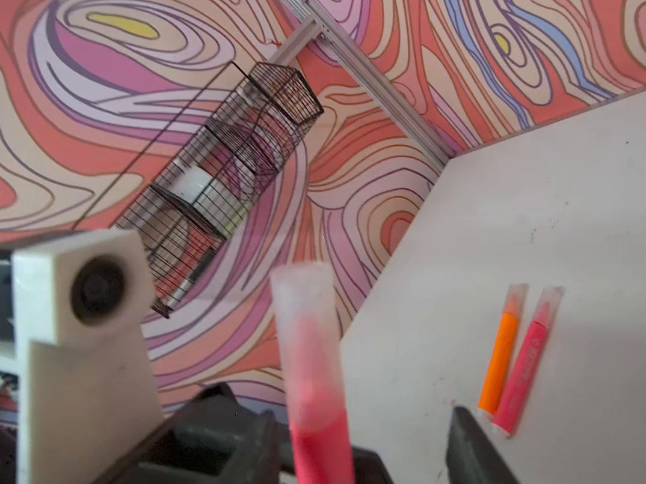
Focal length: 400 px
How far ahead of the fingertips is the orange pen near (x=513, y=307), measured along the gripper's pointing direction?
0.265 metres
Which way to the pink pen near (x=506, y=420) from the tool tip, left or right?
right
Say whether the arm needs to shift left or right to align with the orange pen near (x=513, y=307).
right
Along the approach vector, what's the offset from the TCP to the pink pen near (x=506, y=420)?
0.168 metres
